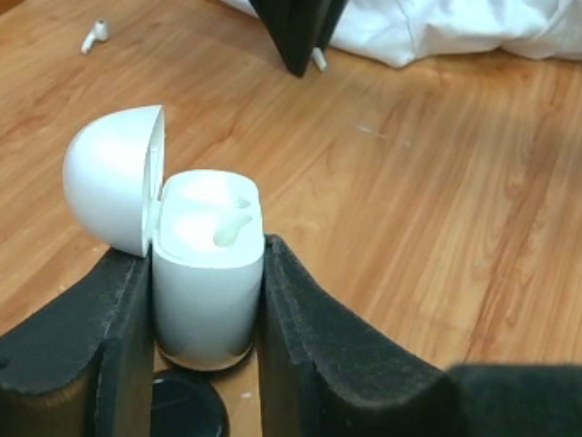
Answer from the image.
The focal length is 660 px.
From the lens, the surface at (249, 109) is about 17.8 inches away.
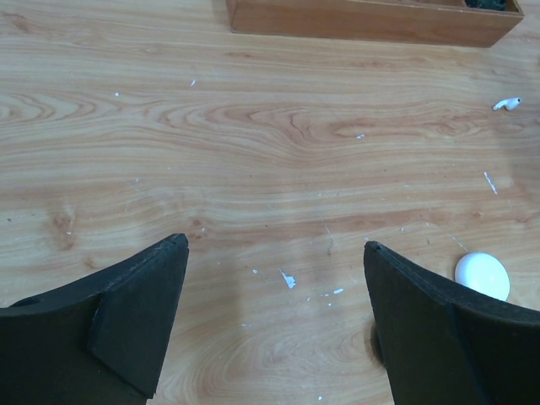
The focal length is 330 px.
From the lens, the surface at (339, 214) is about 11.4 inches away.
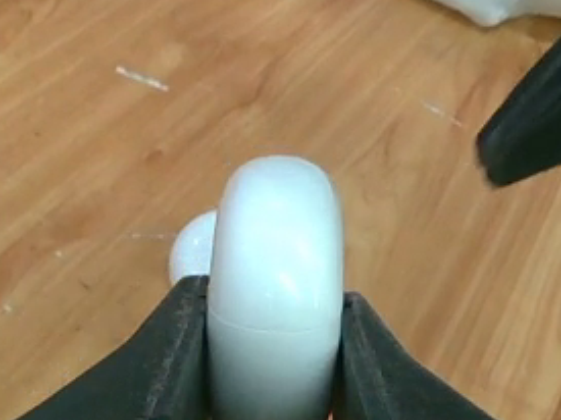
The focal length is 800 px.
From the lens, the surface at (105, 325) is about 11.3 inches away.
